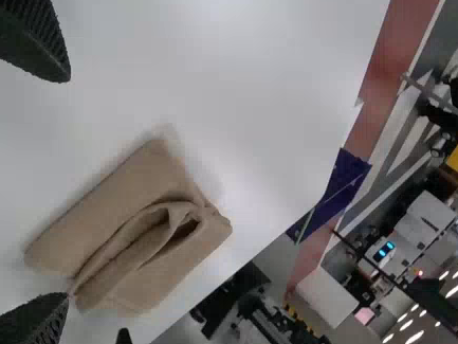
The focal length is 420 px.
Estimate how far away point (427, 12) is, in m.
3.02
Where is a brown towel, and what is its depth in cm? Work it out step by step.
Pixel: (128, 242)
Edges: (73, 291), (196, 185)
Size in pixels = √((196 - 73)² + (291 - 185)²) = 162 px
Real size ≈ 18.2 cm
Depth = focal length · real size / size in pixels = 420 · 18.2 / 162 = 47.2 cm
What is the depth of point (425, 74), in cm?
393.1
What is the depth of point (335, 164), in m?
2.43
